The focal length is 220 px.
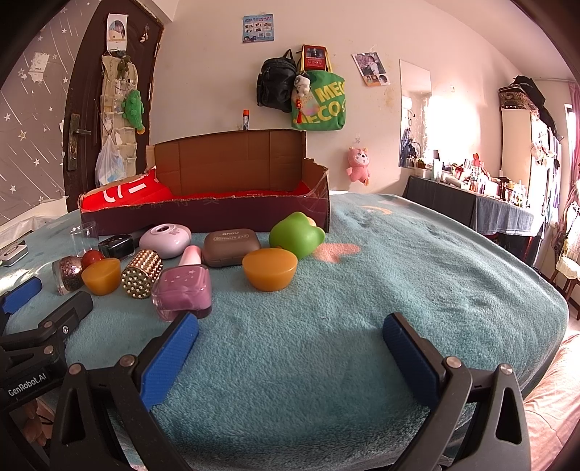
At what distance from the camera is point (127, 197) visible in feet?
1.080

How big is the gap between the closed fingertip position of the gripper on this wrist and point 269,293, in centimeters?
2.2

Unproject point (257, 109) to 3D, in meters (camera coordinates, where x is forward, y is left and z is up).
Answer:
(1.171, 0.204, 0.882)

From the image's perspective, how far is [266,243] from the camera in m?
0.217

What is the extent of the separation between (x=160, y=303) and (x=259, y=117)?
1388 mm

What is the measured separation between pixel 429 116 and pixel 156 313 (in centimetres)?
189.8

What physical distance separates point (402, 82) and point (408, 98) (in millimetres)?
135

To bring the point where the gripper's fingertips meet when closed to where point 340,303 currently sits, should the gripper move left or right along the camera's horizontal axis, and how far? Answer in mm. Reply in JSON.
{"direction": "right", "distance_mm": 29}

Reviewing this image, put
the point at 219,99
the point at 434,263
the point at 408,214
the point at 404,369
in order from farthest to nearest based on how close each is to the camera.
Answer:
the point at 219,99 > the point at 408,214 > the point at 434,263 > the point at 404,369

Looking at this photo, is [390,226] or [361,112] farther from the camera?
[361,112]

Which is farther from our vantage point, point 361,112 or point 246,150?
point 361,112

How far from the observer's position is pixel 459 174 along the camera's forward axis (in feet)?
3.960

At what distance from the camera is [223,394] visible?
0.073m

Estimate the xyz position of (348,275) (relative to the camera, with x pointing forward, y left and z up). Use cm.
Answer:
(16.3, -4.4, -1.8)

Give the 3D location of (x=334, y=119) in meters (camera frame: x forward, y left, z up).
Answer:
(1.101, -0.250, 0.762)

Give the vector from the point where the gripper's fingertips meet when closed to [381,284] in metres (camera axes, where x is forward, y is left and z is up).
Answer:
(0.020, -0.064, 0.013)

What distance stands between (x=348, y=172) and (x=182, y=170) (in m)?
1.102

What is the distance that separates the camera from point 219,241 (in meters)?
0.176

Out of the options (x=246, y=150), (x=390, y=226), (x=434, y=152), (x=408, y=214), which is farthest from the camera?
(x=434, y=152)

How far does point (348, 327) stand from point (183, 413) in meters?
0.091

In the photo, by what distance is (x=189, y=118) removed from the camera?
1.148 metres

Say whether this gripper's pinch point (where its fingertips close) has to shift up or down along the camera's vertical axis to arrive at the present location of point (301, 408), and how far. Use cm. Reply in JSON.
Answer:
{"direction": "down", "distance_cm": 2.3}

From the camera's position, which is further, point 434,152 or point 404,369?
point 434,152

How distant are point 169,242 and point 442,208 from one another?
4.327 feet

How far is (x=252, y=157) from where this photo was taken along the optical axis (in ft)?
1.453

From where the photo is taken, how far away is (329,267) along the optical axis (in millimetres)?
174

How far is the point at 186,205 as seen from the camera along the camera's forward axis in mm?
218
